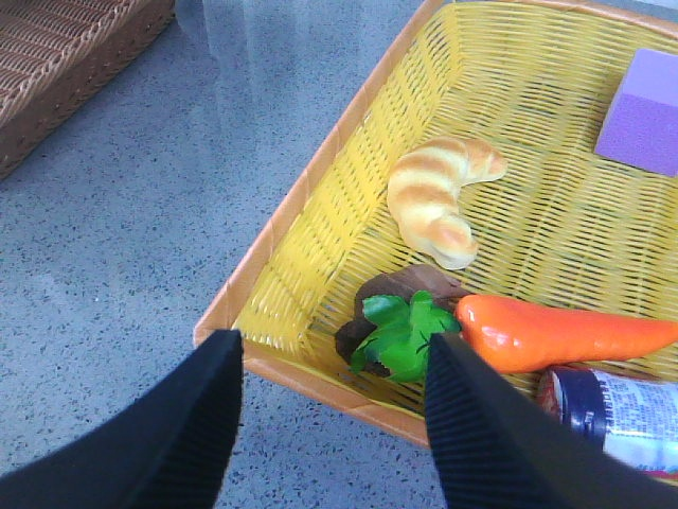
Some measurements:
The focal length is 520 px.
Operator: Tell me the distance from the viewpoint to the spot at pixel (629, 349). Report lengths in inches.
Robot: about 11.2 in
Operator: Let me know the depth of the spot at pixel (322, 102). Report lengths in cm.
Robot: about 45.4 cm
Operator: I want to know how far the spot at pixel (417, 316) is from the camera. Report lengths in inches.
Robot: about 9.8 in
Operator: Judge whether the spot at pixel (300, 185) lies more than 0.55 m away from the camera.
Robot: no
